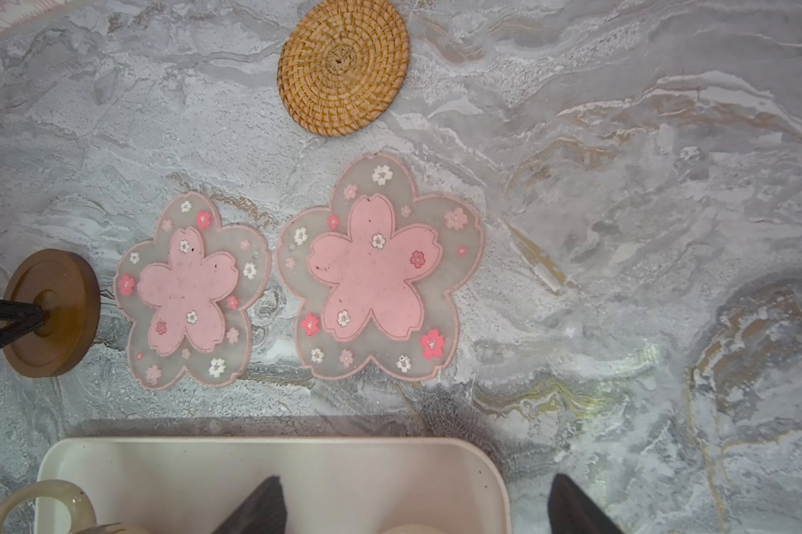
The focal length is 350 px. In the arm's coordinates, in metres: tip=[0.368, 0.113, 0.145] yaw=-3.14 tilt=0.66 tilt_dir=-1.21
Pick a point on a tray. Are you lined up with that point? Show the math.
Tray: pixel (361, 486)
Where the gripper would land if lowered vertically: (463, 414)
Error right in the picture ≈ -0.068 m
Error up in the picture ≈ -0.046 m
Picture right, in the arm's axes = (cos(yaw), sin(yaw)) = (cos(-3.14), sin(-3.14)) = (-1.000, -0.002)
Picture up, in the arm's axes = (-sin(yaw), cos(yaw)) = (0.002, -1.000)
Move = error right × picture right + error up × picture up = -0.068 × (-1.000, -0.002) + (-0.046) × (0.002, -1.000) = (0.068, 0.046) m
New position = tip + move = (0.368, 0.113) + (0.068, 0.046) = (0.436, 0.159) m
Length of the move = √(0.068² + 0.046²) = 0.082 m
Lined up (within 0.02 m)? 0.082 ≥ 0.02, so no
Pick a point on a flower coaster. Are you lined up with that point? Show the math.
Flower coaster: pixel (378, 254)
Where the gripper would land if lowered vertically: (463, 414)
Error right in the picture ≈ -0.057 m
Error up in the picture ≈ 0.101 m
Picture right, in the arm's axes = (cos(yaw), sin(yaw)) = (cos(-3.14), sin(-3.14)) = (-1.000, -0.002)
Picture up, in the arm's axes = (-sin(yaw), cos(yaw)) = (0.002, -1.000)
Move = error right × picture right + error up × picture up = -0.057 × (-1.000, -0.002) + 0.101 × (0.002, -1.000) = (0.057, -0.101) m
New position = tip + move = (0.368, 0.113) + (0.057, -0.101) = (0.425, 0.012) m
Length of the move = √(0.057² + (-0.101)²) = 0.116 m
Lined up (within 0.02 m)? 0.116 ≥ 0.02, so no
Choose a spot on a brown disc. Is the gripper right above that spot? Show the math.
Brown disc: pixel (54, 282)
Where the gripper would land if lowered vertically: (463, 414)
Error right in the picture ≈ -0.362 m
Error up in the picture ≈ 0.096 m
Picture right, in the arm's axes = (cos(yaw), sin(yaw)) = (cos(-3.14), sin(-3.14)) = (-1.000, -0.002)
Picture up, in the arm's axes = (-sin(yaw), cos(yaw)) = (0.002, -1.000)
Move = error right × picture right + error up × picture up = -0.362 × (-1.000, -0.002) + 0.096 × (0.002, -1.000) = (0.362, -0.095) m
New position = tip + move = (0.368, 0.113) + (0.362, -0.095) = (0.730, 0.018) m
Length of the move = √(0.362² + (-0.095)²) = 0.374 m
Lined up (within 0.02 m)? 0.374 ≥ 0.02, so no
